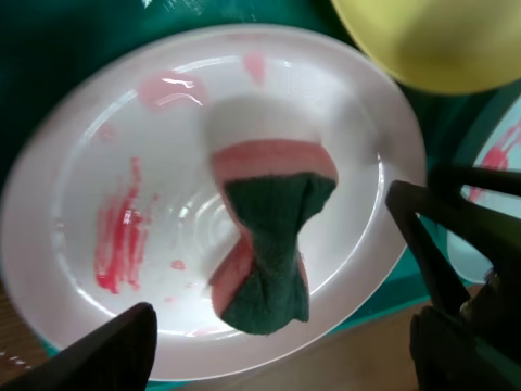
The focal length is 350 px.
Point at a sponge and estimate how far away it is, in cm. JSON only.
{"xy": [276, 174], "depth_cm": 13.9}
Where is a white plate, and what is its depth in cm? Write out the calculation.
Pixel: (116, 146)
Opposite edges: (1, 268), (420, 137)
Span in the image = √((420 − 1)² + (268 − 137)²) = 439 px
Real span ≈ 17.7 cm
Depth = focal length × real span ÷ span in the image = 350 × 17.7 ÷ 439 = 14.1 cm
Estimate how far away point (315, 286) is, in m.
0.22
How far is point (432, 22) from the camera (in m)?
0.15
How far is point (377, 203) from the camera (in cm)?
20.0
